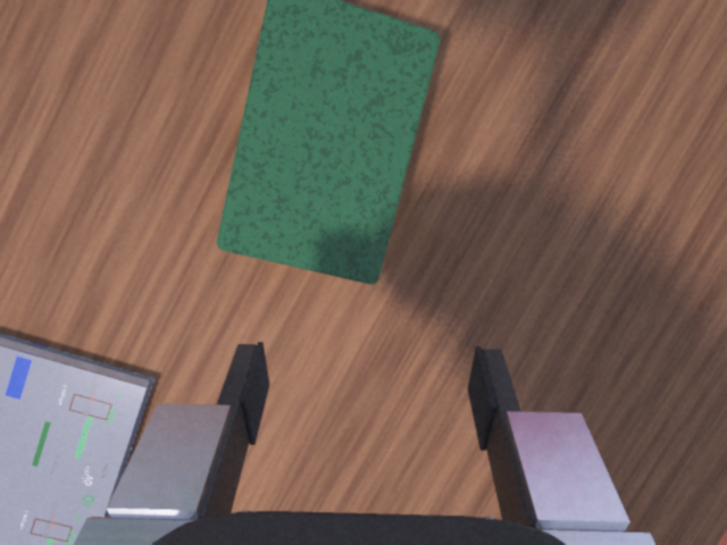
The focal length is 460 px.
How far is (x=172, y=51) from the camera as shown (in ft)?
0.64

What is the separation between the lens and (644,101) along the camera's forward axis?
0.735 ft

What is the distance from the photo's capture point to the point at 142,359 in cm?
21.5

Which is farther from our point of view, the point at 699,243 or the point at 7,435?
the point at 699,243

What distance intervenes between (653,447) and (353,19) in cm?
26.7

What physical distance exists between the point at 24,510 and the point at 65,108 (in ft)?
0.59

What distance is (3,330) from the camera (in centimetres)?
20.6

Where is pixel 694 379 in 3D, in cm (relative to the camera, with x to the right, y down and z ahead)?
(18.2, 5.9, 25.2)

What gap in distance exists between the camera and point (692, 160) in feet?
0.76

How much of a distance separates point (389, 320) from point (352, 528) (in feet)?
0.55

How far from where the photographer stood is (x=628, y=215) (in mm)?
232

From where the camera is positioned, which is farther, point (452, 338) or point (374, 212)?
point (452, 338)

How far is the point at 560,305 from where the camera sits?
23.6cm

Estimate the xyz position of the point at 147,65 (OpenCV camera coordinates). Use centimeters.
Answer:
(-9.2, -8.9, 19.6)

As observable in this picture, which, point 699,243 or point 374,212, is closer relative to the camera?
point 374,212

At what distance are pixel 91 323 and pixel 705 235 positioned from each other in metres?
0.31

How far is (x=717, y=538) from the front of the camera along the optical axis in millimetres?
271
